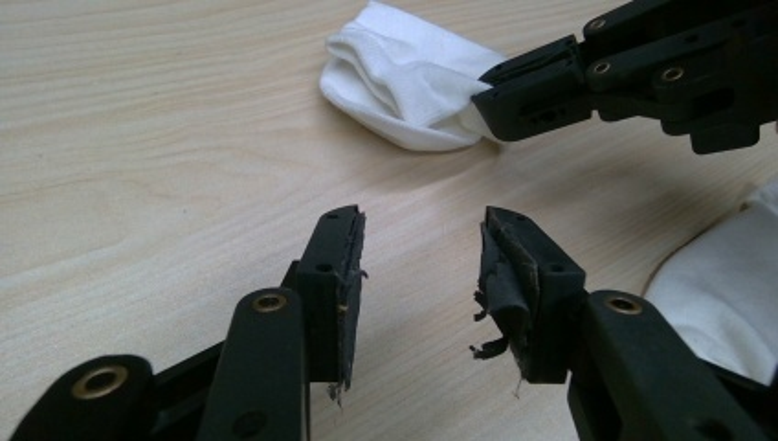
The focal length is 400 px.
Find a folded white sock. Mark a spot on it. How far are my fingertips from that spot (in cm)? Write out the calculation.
Where the fingertips would meet: at (423, 247), depth ~ 11.4 cm
Folded white sock: at (404, 83), depth ~ 16.2 cm
Ahead = object depth - fingertip depth = 16.2 - 11.4 = 4.8 cm
Right of the fingertips ~ -0.3 cm
Down from the fingertips ~ -6.3 cm
Straight-line distance = sqrt(ahead**2 + right**2 + down**2) = sqrt(4.8**2 + (-0.3)**2 + (-6.3)**2) = 7.9 cm
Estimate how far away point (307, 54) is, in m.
0.196
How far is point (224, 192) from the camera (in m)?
0.147
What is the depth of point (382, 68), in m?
0.166
